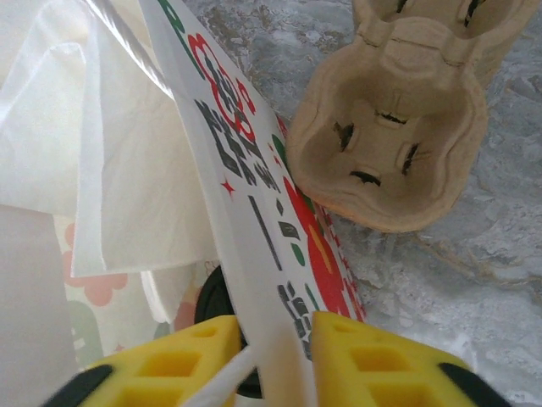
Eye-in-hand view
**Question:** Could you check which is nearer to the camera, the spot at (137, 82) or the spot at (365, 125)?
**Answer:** The spot at (137, 82).

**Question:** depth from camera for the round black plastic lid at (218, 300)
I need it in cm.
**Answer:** About 21.4 cm.

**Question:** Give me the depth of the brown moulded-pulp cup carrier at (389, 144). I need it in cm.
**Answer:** About 23.0 cm.

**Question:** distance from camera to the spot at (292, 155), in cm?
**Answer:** About 21.0 cm.

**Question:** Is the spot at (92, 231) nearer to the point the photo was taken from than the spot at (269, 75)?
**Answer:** Yes.

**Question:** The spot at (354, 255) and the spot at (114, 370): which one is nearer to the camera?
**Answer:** The spot at (114, 370).

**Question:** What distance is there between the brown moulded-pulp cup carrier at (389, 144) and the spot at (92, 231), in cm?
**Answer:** About 19.4 cm.

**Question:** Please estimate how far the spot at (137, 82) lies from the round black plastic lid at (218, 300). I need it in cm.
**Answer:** About 14.2 cm.

